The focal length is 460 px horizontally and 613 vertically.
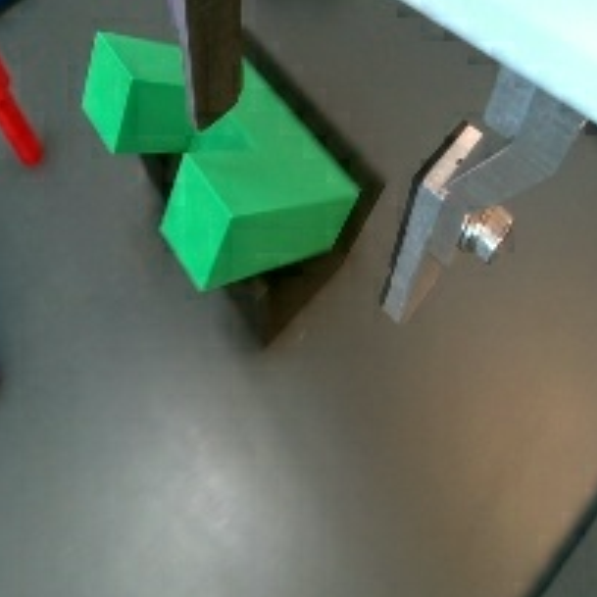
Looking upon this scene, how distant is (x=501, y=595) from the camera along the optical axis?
21.6 centimetres

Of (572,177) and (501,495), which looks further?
(572,177)

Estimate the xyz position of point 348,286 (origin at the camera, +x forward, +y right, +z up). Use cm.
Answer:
(26.3, 2.8, 0.5)

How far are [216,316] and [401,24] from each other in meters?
0.207

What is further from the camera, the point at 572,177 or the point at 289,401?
the point at 572,177

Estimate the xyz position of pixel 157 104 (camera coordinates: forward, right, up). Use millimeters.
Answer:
(208, -65, 67)

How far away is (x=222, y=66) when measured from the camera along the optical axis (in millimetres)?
158

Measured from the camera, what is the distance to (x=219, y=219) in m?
0.171

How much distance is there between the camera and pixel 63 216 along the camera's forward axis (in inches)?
10.91

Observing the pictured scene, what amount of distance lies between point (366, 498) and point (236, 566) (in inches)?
2.61

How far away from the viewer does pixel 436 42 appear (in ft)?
1.057

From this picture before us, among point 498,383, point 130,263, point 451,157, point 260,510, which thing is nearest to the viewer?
point 451,157

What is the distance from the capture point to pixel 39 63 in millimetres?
318

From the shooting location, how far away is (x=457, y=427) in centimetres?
23.9

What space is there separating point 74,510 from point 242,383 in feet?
0.313

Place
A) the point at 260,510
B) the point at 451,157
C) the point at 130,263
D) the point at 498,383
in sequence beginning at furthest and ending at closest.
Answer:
the point at 130,263 → the point at 498,383 → the point at 260,510 → the point at 451,157

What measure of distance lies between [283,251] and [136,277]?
3.94 inches

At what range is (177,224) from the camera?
0.609 ft

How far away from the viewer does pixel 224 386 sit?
0.245 metres

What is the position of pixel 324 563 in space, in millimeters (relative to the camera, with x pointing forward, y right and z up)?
(219, 12, -93)

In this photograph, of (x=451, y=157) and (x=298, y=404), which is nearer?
(x=451, y=157)

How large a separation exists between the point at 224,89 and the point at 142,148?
6.9 cm

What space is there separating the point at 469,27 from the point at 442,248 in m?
0.051
